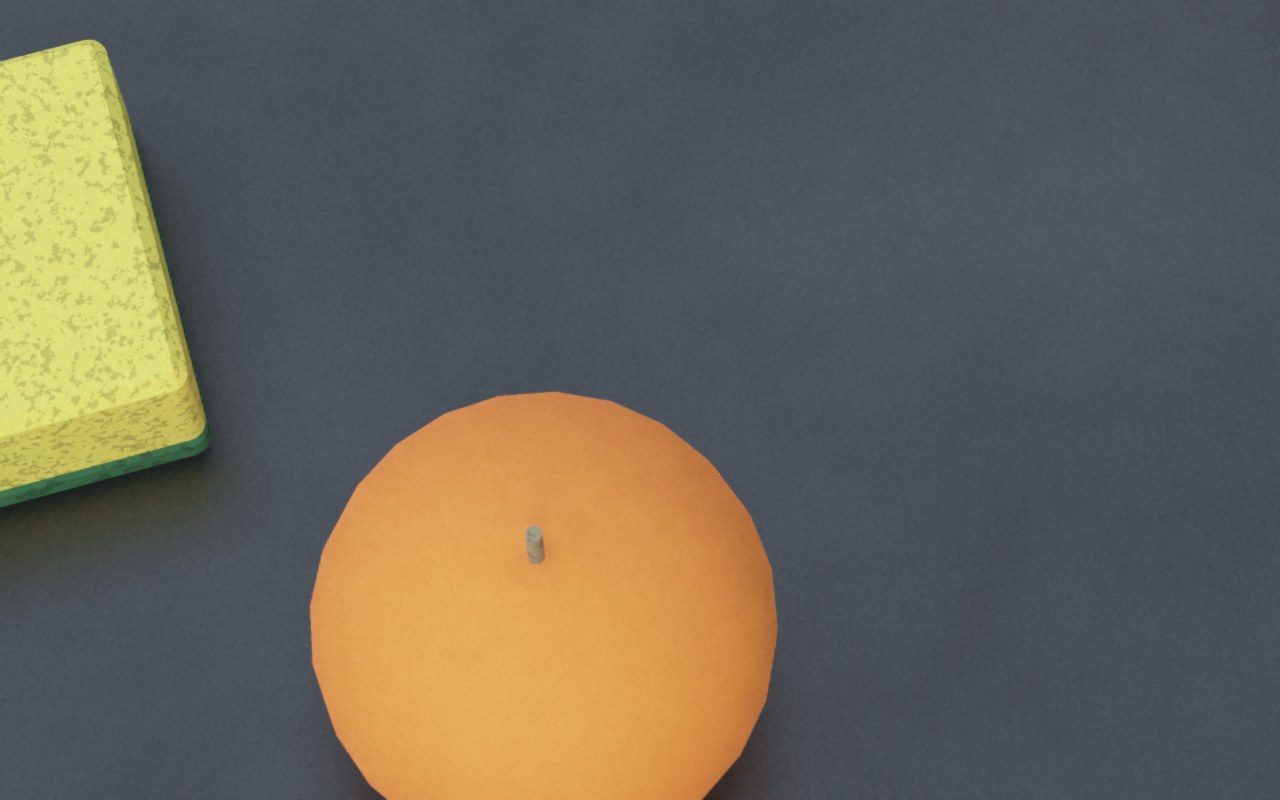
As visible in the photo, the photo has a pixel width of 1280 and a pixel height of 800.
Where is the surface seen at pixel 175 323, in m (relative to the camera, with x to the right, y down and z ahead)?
(-0.075, -0.012, 0.527)

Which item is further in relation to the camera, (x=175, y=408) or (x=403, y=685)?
(x=175, y=408)

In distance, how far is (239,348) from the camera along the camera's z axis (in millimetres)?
558

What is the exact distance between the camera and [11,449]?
526 millimetres

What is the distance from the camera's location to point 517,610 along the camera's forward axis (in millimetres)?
472

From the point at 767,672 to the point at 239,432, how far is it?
110 mm

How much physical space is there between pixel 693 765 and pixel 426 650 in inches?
1.73

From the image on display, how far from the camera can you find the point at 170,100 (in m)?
0.575

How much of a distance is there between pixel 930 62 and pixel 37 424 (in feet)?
0.556

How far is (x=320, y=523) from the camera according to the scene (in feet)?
1.792

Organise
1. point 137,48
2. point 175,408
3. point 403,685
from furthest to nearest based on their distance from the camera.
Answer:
1. point 137,48
2. point 175,408
3. point 403,685

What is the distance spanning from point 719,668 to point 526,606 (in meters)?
0.031

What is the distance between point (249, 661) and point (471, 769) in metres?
0.074

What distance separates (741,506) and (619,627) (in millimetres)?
36

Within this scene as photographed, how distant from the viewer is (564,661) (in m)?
0.471

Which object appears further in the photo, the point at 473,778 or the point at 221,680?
the point at 221,680

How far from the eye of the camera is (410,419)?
55.3cm

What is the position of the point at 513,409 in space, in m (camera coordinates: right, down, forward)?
(-0.019, 0.001, 0.494)

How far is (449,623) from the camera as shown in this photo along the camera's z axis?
1.552 feet

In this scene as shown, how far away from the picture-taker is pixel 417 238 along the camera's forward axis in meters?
0.565

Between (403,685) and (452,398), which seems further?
(452,398)

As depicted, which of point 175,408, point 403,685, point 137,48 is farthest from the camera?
point 137,48

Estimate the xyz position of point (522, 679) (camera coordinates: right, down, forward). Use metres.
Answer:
(-0.017, 0.040, 0.471)
